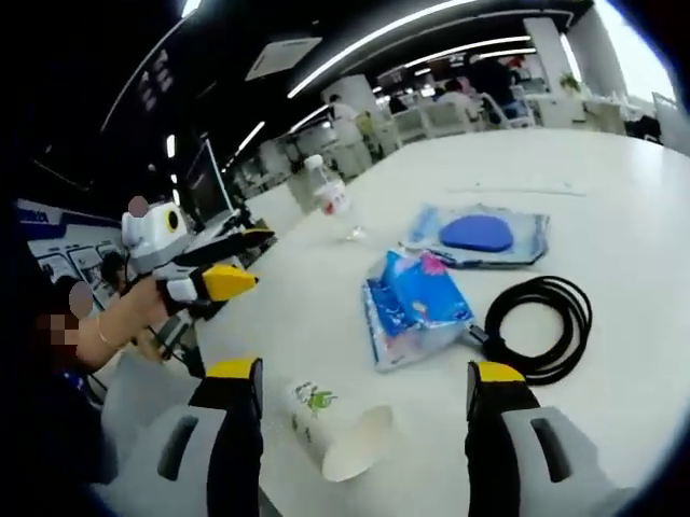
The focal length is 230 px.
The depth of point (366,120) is 10 ft.
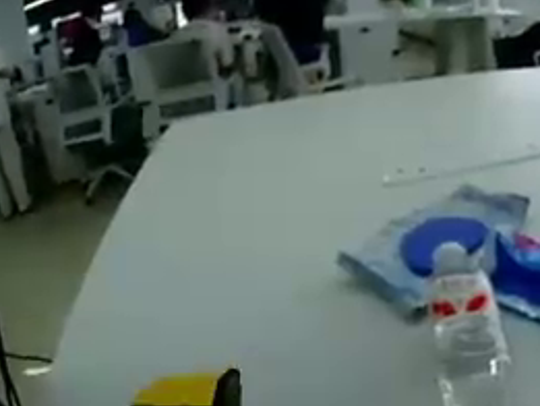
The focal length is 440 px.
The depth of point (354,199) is 2 ft.
